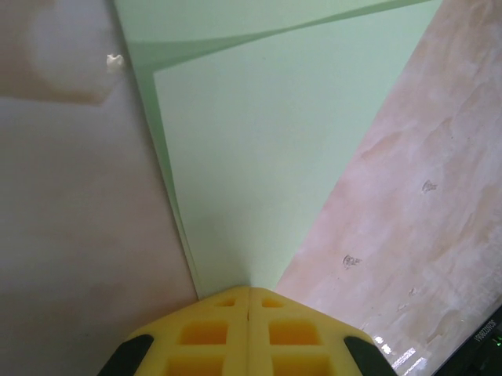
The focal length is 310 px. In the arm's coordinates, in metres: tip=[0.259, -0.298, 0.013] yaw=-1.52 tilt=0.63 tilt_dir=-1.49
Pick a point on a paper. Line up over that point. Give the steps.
Paper: at (259, 149)
Spot straight below the gripper: (247, 301)
Offset right in the image ≈ 0.002 m
Offset up in the image ≈ 0.048 m
Image right, in the arm's axes = (cos(yaw), sin(yaw)) = (cos(-1.52), sin(-1.52)) = (0.051, -0.999)
Image up, in the arm's axes = (-sin(yaw), cos(yaw)) = (0.999, 0.051)
Move = offset right · image right + offset up · image up = 0.002 · (0.051, -0.999) + 0.048 · (0.999, 0.051) = (0.048, 0.000) m
Goal = tip + move = (0.259, -0.298) + (0.048, 0.000) = (0.307, -0.298) m
Length of the move = √(0.048² + 0.000²) = 0.048 m
Lined up to begin with (within 0.02 m)? 0.048 ≥ 0.02, so no
